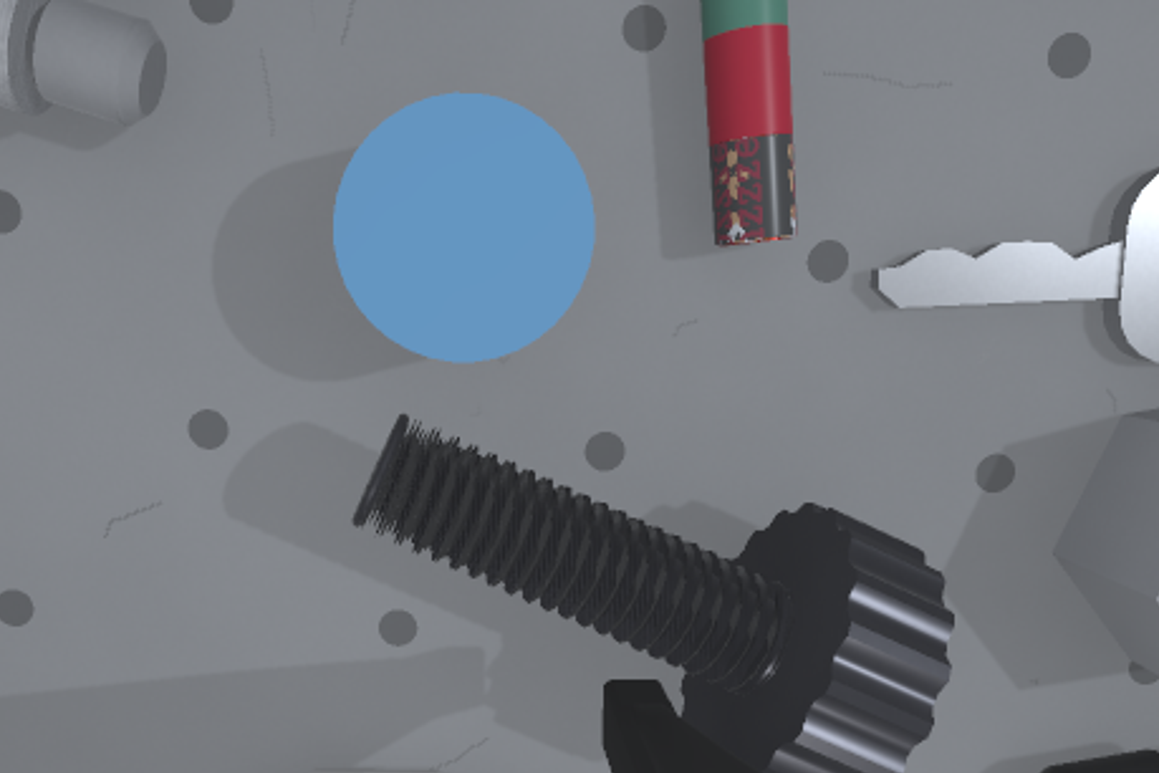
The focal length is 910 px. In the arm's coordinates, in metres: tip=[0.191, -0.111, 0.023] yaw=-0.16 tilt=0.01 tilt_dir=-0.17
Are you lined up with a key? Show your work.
Key: at (1142, 271)
Where the gripper would land: (311, 643)
Error right in the image ≈ 0.117 m
Error up in the image ≈ 0.054 m
Image right, in the arm's axes = (cos(yaw), sin(yaw)) = (cos(-0.16), sin(-0.16)) = (0.987, -0.159)
Image up, in the arm's axes = (-sin(yaw), cos(yaw)) = (0.159, 0.987)
Move = error right * image right + error up * image up = 0.117 * (0.987, -0.159) + 0.054 * (0.159, 0.987) = (0.124, 0.035) m
Target = tip + move = (0.191, -0.111) + (0.124, 0.035) = (0.315, -0.076) m
Distance to move = sqrt(0.124^2 + 0.035^2) = 0.129 m
Lined up (within 0.02 m)? 0.129 >= 0.02, so no
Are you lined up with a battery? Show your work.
Battery: at (748, 119)
Where the gripper would land: (311, 643)
Error right in the image ≈ 0.059 m
Error up in the image ≈ 0.073 m
Image right, in the arm's axes = (cos(yaw), sin(yaw)) = (cos(-0.16), sin(-0.16)) = (0.987, -0.159)
Image up, in the arm's axes = (-sin(yaw), cos(yaw)) = (0.159, 0.987)
Move = error right * image right + error up * image up = 0.059 * (0.987, -0.159) + 0.073 * (0.159, 0.987) = (0.070, 0.063) m
Target = tip + move = (0.191, -0.111) + (0.070, 0.063) = (0.261, -0.048) m
Distance to move = sqrt(0.070^2 + 0.063^2) = 0.094 m
Lined up (within 0.02 m)? 0.094 >= 0.02, so no
